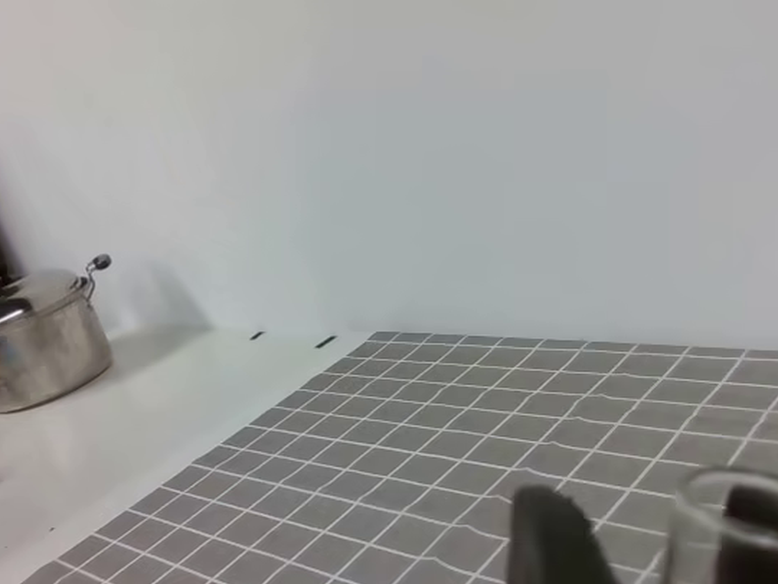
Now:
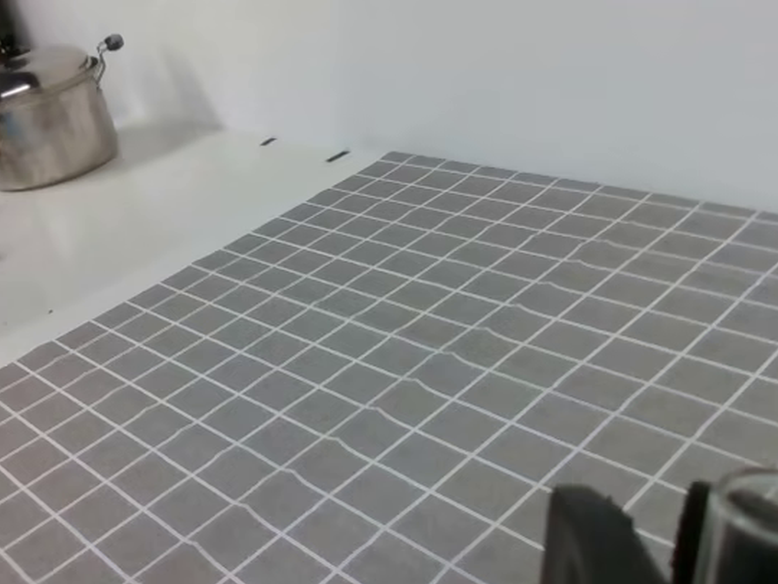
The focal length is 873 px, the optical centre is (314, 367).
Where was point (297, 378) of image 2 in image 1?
[311, 570]
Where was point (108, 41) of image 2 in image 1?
[96, 261]
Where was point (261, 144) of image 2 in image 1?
[250, 339]
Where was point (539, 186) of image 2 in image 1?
[526, 349]
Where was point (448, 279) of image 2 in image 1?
[451, 449]
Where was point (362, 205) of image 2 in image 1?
[355, 386]
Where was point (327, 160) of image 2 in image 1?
[316, 347]
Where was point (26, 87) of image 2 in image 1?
[19, 312]
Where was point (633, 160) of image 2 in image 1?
[613, 315]
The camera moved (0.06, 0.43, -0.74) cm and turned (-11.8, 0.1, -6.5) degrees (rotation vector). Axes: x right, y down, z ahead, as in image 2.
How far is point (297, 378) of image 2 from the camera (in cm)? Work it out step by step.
Match in image 1: (311, 570)
Lens distortion: small
Without the rotation = (311, 570) rotated by (11.8, -0.1, 6.5) degrees = (297, 385)
Shift in y = 385 - 378 = 7 px, too small to triangulate
Estimated depth: about 64.5 cm
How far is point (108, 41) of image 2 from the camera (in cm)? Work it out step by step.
Match in image 1: (96, 261)
Lens distortion: small
Without the rotation = (96, 261) rotated by (11.8, -0.1, 6.5) degrees = (108, 45)
Shift in y = 45 - 41 = 4 px, too small to triangulate
Estimated depth: about 129.6 cm
